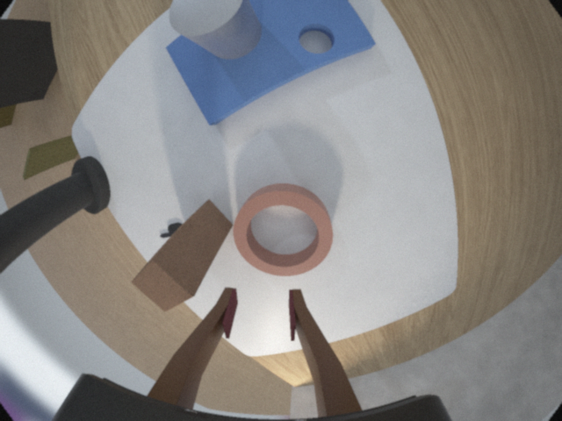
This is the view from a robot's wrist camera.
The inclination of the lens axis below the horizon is 65°.
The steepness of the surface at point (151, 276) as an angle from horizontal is 0°.
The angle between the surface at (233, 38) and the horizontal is 90°.
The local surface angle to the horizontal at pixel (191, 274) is 90°.
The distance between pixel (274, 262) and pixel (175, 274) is 5 inches.
